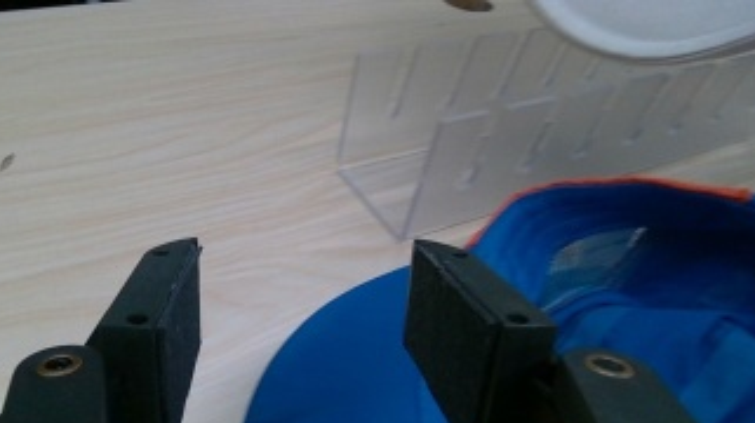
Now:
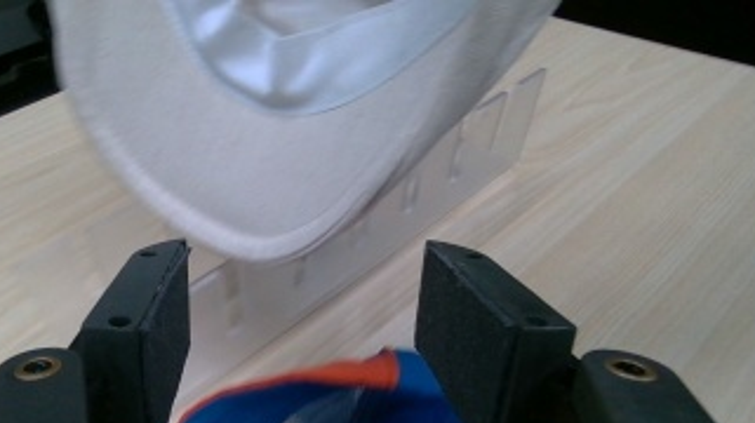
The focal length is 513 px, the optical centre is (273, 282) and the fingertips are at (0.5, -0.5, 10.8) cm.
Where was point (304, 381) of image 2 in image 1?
[649, 183]
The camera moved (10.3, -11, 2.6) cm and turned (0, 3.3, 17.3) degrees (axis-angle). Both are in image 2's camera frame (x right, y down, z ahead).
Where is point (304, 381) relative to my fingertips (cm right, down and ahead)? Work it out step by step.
In image 1: (649, 183)
Lens distortion: small
Without the rotation = (649, 183) rotated by (0, -3.3, -17.3) degrees = (562, 88)
Shift in y = 88 − 381 = -293 px
Pixels from centre = 88 − 282 = -194 px
Depth = (focal length × move down − pixels from centre × move ahead) ÷ shift = (513 × (-11) − (-194) × 2.6) ÷ (-293) = (-5643 − (-504.4)) ÷ (-293) = -5138.6 ÷ (-293) = 17.5 cm
Right of the camera = (x − centre x) × depth ÷ focal length = (304 − 273) × 17.5 ÷ 513 = 1.1 cm
Down from the camera = (y − centre y) × depth ÷ focal length = (381 − 282) × 17.5 ÷ 513 = 3.4 cm
Offset = (right, down, depth) − fingertips = (1.1, 3.4, 17.5) − (0.5, -0.5, 10.8) = (0.6, 3.9, 6.7) cm
If I closed now, would that point be between the fingertips? no
